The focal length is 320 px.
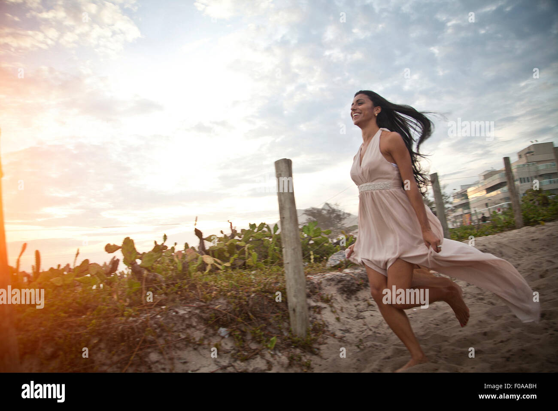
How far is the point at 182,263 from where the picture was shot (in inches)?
152

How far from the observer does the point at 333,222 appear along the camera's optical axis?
9281 millimetres

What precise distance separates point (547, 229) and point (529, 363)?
546 centimetres

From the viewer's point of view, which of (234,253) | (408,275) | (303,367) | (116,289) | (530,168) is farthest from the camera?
(530,168)

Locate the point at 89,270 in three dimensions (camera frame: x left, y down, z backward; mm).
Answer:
(2218, 759, -3756)

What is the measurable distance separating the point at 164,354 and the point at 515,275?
2.97m

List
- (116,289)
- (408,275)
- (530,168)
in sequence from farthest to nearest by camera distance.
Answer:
(530,168), (116,289), (408,275)

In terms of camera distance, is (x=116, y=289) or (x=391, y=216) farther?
(x=116, y=289)

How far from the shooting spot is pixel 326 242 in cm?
566

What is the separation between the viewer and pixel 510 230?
7.59 m

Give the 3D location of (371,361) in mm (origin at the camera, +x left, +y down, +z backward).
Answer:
(-825, 1385, -2855)

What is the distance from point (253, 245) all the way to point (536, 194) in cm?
812

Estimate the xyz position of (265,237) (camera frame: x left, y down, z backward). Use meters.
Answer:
(0.22, 0.51, -5.13)

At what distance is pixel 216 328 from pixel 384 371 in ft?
5.14

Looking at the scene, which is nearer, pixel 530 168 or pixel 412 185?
pixel 412 185

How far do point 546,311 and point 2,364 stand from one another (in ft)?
14.9

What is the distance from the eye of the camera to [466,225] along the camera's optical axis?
10.3 metres

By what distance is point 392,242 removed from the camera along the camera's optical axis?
98.9 inches

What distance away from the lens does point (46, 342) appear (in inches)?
103

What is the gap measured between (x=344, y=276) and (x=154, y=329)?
2.58m

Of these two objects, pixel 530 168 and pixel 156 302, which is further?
pixel 530 168

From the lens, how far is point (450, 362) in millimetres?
2617

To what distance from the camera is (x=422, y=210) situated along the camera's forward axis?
243 centimetres
